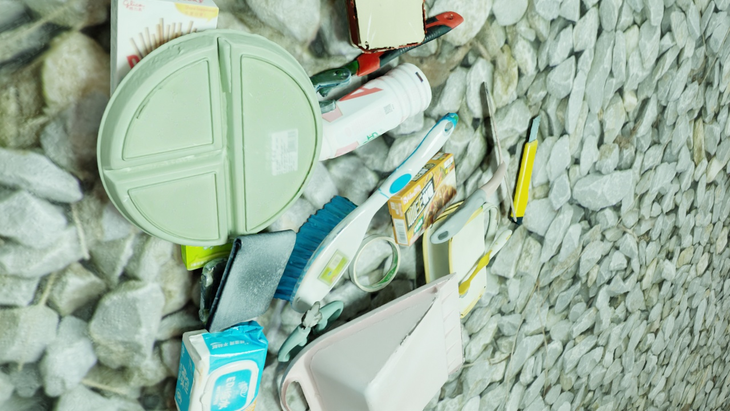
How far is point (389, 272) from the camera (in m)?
0.757
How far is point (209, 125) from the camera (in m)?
0.505
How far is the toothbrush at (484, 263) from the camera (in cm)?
83.3
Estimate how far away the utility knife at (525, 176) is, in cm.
90.5
